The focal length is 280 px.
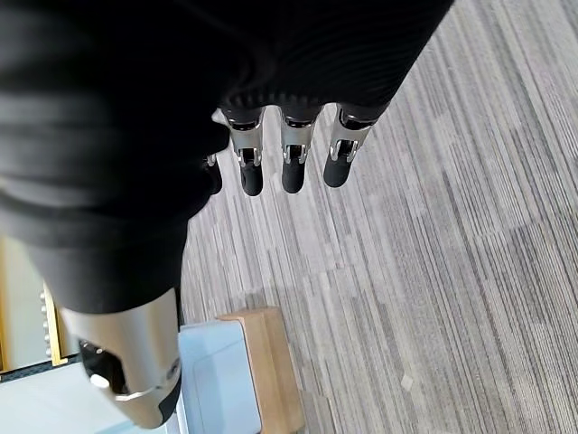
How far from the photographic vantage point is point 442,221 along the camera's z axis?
0.562 metres

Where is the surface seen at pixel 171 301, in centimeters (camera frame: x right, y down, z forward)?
(-2.4, 1.7, 6.7)

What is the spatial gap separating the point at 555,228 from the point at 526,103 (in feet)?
0.651

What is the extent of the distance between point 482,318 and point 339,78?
62.4 cm

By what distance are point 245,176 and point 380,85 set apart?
115 millimetres

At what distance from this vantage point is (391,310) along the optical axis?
67.5cm

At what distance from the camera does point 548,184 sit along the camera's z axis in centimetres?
43.6

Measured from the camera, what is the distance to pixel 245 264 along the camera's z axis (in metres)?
1.158

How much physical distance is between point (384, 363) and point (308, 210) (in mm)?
446

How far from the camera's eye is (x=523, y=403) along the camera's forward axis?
498mm

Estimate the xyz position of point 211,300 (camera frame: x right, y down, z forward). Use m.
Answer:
(-0.324, 0.356, 1.453)

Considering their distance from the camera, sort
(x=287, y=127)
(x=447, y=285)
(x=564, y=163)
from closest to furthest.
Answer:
(x=287, y=127), (x=564, y=163), (x=447, y=285)

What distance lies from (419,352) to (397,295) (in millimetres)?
129

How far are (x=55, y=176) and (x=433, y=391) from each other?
0.780 meters

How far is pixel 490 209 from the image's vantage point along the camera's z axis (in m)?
0.499

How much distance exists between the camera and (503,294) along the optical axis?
50.2cm

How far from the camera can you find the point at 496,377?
1.726ft

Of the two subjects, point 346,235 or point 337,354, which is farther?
point 337,354

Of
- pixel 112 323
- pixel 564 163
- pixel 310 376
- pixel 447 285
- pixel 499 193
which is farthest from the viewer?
pixel 310 376

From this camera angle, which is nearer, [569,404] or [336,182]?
[336,182]

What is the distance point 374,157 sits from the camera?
65.6 cm

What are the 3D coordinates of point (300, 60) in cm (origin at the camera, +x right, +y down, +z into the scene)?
(0.6, -3.8, 6.5)

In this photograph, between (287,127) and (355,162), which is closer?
(287,127)
